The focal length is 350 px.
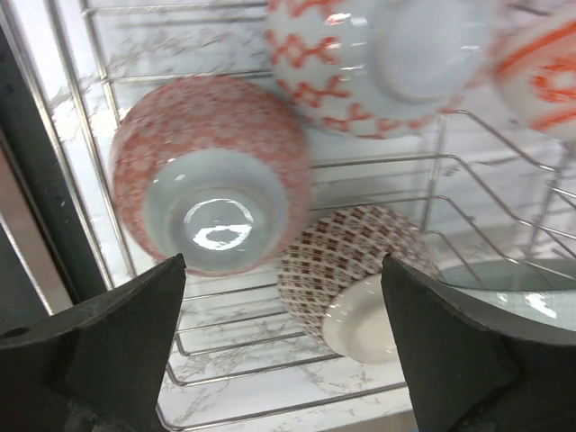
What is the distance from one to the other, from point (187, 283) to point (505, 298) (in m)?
0.22

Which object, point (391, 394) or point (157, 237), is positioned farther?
point (391, 394)

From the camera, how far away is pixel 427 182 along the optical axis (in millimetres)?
274

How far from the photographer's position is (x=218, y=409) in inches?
14.40

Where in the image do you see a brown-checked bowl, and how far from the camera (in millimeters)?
(360, 270), 208 millimeters

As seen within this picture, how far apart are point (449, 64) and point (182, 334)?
10.92 inches

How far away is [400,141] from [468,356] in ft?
0.64

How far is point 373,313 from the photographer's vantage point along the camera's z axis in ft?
0.68

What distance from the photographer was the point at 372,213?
23.3 centimetres

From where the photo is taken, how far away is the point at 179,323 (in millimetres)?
289

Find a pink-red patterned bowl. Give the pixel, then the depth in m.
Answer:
(207, 189), 0.153 m

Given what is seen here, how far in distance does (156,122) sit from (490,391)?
153 millimetres

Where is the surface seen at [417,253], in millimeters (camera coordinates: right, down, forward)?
(83, 23, 223)

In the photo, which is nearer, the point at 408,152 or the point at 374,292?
the point at 374,292

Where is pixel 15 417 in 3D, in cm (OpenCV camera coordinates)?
(-4.7, 3.5, 6.0)

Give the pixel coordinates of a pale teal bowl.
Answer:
[504, 283]

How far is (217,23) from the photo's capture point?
193 millimetres

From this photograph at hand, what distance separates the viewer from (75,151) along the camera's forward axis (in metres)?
0.21

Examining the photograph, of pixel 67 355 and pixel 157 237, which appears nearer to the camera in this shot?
pixel 67 355

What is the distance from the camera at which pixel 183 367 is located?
323mm
